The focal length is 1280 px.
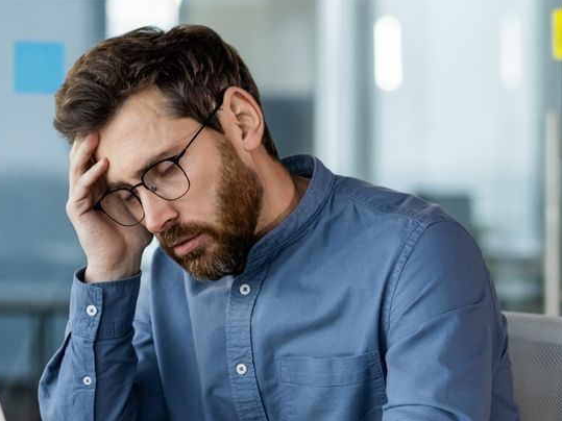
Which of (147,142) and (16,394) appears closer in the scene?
(147,142)

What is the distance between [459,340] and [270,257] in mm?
332

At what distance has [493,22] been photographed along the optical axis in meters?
3.48

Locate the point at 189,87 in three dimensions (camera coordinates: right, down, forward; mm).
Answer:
(-118, -159, 1649)

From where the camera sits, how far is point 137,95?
1.64 m

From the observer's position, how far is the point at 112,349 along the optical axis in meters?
1.68

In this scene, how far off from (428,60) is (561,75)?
0.36 metres

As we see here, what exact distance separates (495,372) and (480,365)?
18 cm

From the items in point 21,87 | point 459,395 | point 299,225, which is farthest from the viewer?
point 21,87

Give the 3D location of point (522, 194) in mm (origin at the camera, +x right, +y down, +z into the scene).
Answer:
(654, -43, 3507)

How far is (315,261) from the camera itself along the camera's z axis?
167cm

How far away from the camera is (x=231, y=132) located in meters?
1.69

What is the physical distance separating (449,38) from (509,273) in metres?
0.66

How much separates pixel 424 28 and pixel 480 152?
37 cm

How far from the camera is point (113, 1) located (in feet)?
11.3

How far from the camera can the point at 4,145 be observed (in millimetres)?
3425

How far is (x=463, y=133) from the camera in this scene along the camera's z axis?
349cm

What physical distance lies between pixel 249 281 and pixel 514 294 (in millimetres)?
1953

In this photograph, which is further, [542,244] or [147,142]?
[542,244]

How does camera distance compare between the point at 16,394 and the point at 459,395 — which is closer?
the point at 459,395

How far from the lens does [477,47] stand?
11.4 ft

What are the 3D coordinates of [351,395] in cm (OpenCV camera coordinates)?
(9, 23, 160)

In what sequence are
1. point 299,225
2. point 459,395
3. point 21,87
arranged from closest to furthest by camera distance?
point 459,395 → point 299,225 → point 21,87
